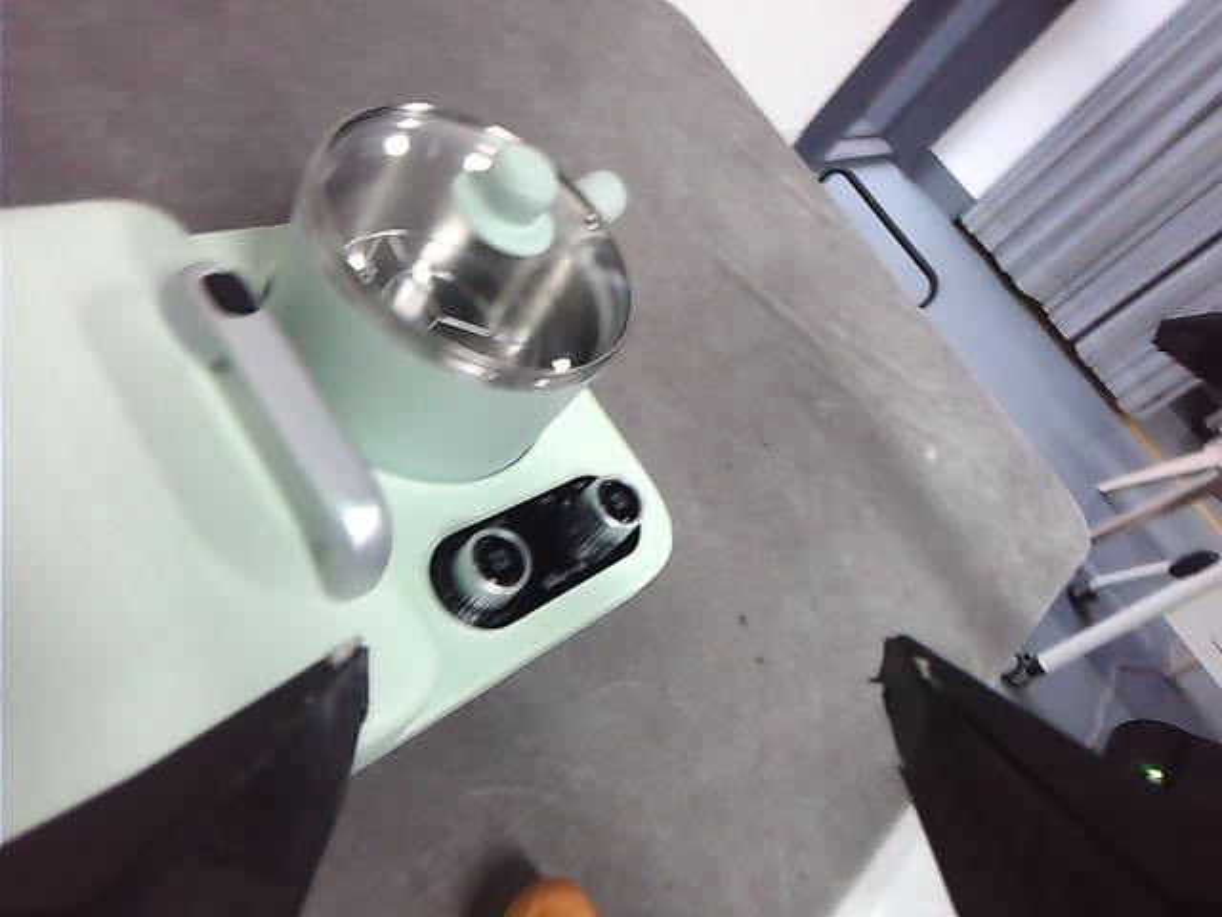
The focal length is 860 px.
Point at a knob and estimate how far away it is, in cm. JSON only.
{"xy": [493, 558], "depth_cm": 39.1}
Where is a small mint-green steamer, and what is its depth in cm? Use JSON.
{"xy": [451, 224], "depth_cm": 38.6}
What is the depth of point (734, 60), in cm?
127.6
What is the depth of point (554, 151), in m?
0.740
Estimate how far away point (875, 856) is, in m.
0.518
